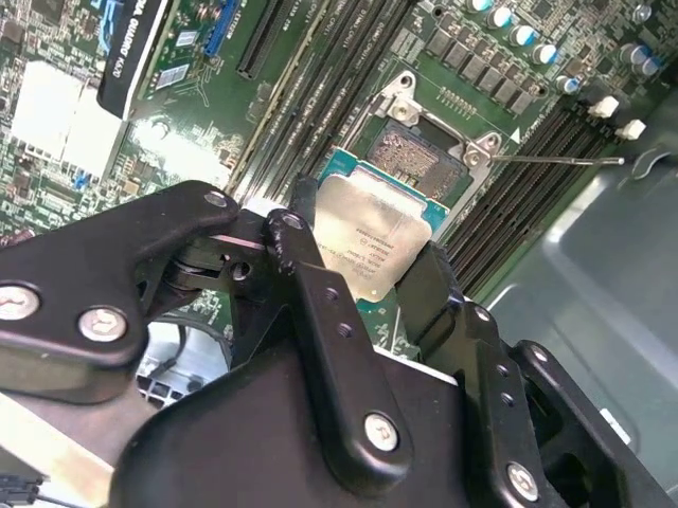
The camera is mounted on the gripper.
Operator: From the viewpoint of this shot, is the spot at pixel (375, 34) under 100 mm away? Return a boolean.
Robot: False
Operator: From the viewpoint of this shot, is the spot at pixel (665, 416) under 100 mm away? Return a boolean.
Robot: False
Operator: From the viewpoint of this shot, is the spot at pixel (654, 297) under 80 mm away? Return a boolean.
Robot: False
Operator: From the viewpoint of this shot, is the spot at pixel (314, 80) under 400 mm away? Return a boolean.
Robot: True
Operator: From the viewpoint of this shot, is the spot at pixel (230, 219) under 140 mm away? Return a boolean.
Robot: True
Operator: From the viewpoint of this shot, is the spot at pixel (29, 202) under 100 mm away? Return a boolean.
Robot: False
